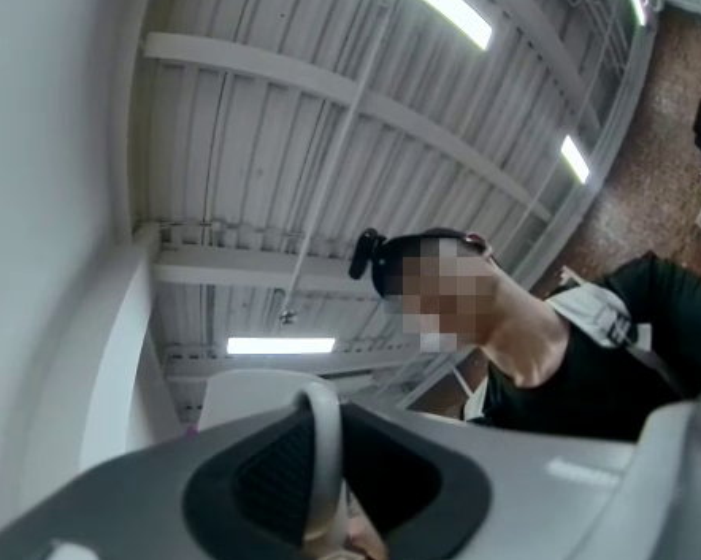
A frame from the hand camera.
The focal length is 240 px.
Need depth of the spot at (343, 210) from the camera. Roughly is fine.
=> About 2.0 m.
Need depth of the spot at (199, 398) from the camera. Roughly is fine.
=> About 3.0 m.
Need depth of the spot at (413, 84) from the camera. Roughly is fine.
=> About 1.5 m.
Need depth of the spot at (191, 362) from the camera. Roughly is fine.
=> About 2.4 m.
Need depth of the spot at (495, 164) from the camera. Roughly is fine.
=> About 2.3 m.
